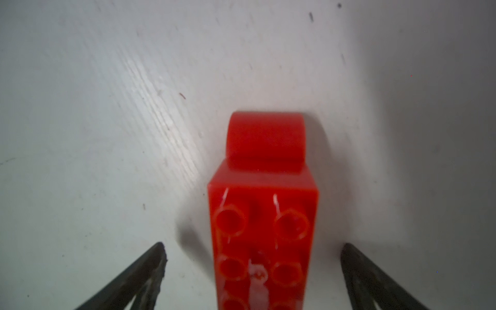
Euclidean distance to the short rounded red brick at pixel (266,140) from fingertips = 6.2 centimeters.
